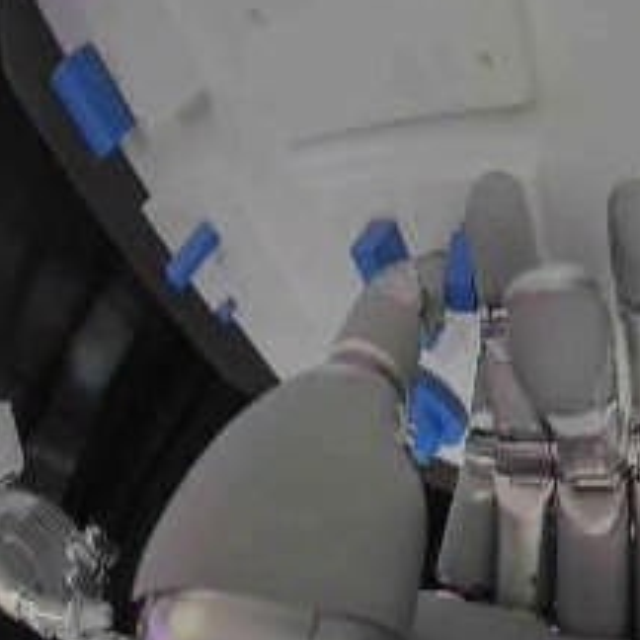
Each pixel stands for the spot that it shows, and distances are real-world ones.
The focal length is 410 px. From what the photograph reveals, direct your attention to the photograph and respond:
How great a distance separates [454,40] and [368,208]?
2.96 inches

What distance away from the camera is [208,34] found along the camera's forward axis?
0.523 ft

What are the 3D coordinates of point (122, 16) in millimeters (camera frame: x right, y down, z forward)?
(-95, -109, 158)

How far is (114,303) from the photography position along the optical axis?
82.5 cm

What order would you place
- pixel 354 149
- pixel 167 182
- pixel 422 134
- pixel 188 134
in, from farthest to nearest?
pixel 167 182, pixel 188 134, pixel 354 149, pixel 422 134

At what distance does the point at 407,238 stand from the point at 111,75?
23.0 cm

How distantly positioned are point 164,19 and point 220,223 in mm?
110

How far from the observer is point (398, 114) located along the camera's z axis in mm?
117

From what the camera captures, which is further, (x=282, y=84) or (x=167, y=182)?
(x=167, y=182)

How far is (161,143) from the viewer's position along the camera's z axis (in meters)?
0.265

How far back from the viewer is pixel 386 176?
14.4 cm

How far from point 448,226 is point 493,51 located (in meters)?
0.058

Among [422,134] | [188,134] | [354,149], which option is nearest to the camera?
[422,134]

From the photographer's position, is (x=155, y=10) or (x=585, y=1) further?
(x=155, y=10)

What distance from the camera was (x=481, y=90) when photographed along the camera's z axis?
9.3 centimetres

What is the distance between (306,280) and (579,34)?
192mm

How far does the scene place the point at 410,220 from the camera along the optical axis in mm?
147

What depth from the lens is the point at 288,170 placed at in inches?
7.40

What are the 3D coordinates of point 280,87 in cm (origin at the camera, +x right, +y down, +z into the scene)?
(-1.8, -7.0, 14.6)

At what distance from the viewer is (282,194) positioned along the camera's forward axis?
0.666 ft

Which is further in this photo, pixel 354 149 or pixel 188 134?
pixel 188 134

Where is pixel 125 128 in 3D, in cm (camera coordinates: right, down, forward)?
(-13.9, -10.5, 26.0)

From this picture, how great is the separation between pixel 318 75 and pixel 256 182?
3.58 inches
